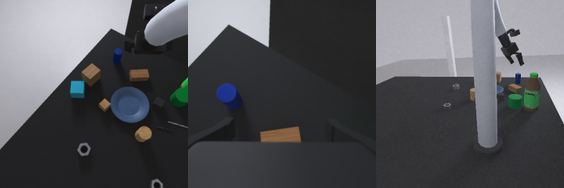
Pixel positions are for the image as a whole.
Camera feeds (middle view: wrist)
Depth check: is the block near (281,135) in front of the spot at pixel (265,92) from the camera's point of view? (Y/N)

Y

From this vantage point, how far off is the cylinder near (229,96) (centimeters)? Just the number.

22.2

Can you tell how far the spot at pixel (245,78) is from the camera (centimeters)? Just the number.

30.1

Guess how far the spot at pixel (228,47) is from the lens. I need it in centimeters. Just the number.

31.9

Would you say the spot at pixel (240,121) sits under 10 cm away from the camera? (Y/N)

N

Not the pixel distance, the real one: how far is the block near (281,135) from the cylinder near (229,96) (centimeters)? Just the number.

11.1

